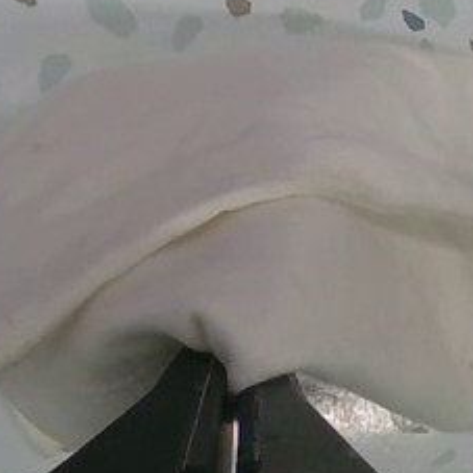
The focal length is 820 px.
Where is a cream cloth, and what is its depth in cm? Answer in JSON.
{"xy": [471, 242], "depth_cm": 31.0}
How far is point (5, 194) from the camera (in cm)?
27.3
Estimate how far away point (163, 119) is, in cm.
28.5
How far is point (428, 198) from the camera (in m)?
0.291
